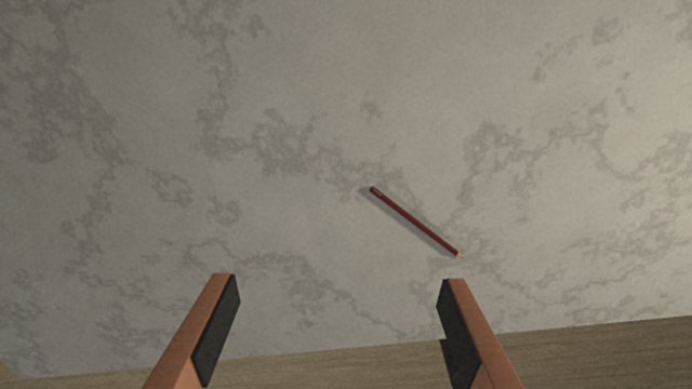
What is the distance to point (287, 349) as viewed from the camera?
1.457ft

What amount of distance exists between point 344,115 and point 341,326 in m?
0.303

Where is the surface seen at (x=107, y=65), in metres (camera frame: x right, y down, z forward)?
(-0.220, -0.119, 0.264)

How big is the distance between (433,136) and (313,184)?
0.438 feet

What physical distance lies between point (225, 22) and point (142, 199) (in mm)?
219

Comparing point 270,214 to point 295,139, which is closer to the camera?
point 295,139

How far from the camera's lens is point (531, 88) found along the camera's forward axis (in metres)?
0.258

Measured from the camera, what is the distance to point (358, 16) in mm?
238

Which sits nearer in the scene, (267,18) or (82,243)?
(267,18)

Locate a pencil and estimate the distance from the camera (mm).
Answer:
[413,220], 319 mm

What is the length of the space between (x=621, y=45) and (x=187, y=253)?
0.493 metres

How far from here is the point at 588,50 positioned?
9.55 inches

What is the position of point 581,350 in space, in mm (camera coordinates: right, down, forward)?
(1185, 788, 1439)

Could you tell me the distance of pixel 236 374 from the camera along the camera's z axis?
1.657 metres

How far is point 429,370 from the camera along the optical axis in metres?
1.563

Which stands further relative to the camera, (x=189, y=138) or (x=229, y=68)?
(x=189, y=138)

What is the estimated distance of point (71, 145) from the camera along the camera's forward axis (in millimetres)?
302

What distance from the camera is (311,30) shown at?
0.244 m
